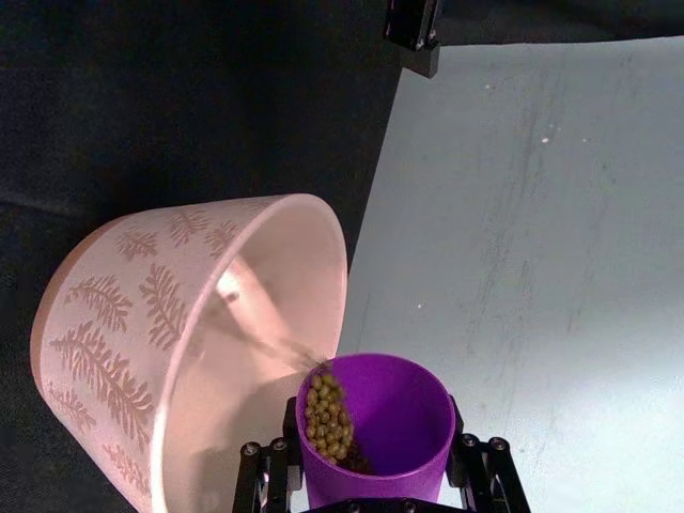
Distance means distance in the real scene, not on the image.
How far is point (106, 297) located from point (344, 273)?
4.37 inches

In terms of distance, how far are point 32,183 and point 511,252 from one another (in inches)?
26.53

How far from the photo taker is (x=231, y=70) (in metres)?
0.220

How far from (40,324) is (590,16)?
0.769 m

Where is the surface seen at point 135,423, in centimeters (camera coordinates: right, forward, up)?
(-5.5, 11.2, -4.5)

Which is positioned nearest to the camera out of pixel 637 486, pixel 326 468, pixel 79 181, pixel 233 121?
pixel 326 468

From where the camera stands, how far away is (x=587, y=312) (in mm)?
648

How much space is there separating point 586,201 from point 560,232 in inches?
2.50

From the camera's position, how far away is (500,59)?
748 mm

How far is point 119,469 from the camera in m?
0.122

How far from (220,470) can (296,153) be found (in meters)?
0.208

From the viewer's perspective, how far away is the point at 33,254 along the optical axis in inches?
5.77

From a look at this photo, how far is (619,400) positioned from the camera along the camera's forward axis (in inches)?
24.35

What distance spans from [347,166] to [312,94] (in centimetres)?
9.7

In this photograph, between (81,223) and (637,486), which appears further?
(637,486)

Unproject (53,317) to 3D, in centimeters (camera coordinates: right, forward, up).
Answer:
(-9.9, 14.3, -2.1)

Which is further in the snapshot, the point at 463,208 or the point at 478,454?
the point at 463,208

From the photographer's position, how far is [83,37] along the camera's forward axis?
0.145 meters

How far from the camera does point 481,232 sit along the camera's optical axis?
2.336 feet

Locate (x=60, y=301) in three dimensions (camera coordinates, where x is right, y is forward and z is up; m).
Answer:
(-0.097, 0.144, -0.015)

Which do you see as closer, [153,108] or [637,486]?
[153,108]

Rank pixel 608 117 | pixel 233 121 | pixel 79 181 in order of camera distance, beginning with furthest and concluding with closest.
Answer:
pixel 608 117 → pixel 233 121 → pixel 79 181

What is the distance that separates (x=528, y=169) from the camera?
705 millimetres
